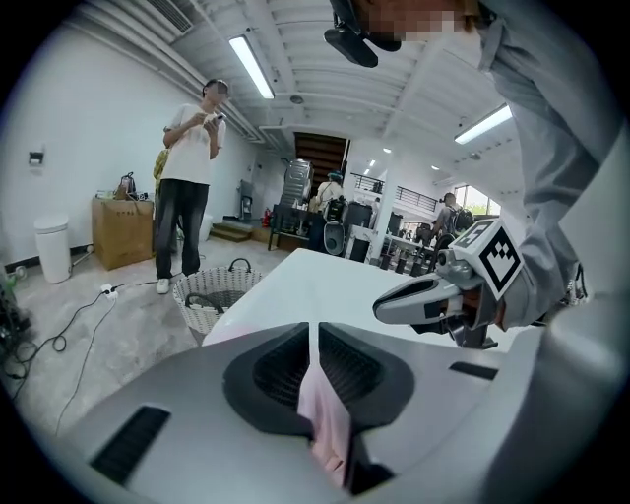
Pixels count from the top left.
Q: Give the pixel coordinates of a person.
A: (186,177)
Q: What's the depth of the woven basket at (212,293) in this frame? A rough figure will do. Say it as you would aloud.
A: Sixty-eight centimetres.
